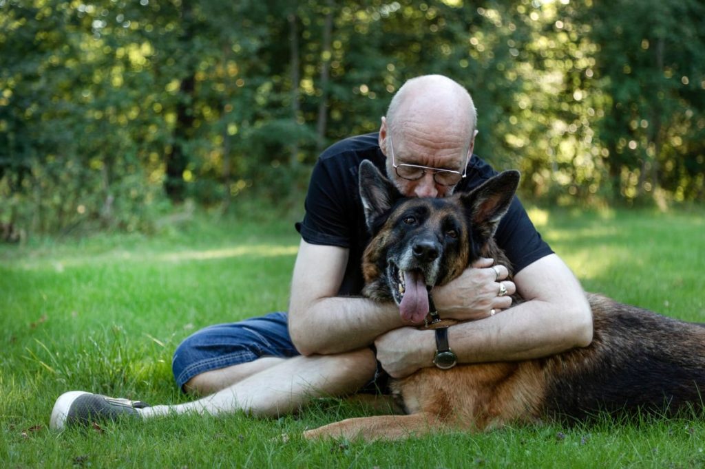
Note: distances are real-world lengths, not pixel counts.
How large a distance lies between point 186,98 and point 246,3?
2983mm

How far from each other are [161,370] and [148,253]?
7113 mm

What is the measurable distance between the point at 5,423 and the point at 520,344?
8.47 ft

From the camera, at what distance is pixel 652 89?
19094 millimetres

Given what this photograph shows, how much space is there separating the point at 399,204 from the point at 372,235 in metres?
0.25

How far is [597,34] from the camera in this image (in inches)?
768

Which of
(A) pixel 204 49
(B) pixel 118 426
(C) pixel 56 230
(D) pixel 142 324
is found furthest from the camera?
(A) pixel 204 49

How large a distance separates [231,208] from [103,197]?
403 cm

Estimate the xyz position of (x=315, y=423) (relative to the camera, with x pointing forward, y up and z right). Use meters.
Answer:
(3.64, -0.99, -0.19)

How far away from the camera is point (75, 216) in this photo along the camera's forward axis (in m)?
12.5

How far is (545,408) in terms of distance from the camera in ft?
11.7

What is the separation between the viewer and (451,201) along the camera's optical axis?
3676 mm

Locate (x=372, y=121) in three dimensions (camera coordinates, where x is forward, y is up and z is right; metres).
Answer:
(16.73, 2.73, 0.49)

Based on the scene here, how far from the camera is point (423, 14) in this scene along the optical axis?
17.9 m

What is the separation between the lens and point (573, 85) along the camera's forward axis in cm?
2050

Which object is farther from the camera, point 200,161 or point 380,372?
point 200,161

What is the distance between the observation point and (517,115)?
63.1 ft

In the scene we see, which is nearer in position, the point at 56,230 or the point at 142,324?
the point at 142,324

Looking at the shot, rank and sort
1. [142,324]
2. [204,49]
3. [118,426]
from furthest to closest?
[204,49], [142,324], [118,426]

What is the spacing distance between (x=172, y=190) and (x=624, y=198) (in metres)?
12.2

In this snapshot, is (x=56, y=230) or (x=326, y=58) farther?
(x=326, y=58)

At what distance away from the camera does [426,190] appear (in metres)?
3.88

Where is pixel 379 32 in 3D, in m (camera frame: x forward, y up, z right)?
(17.06, 4.97, 0.65)
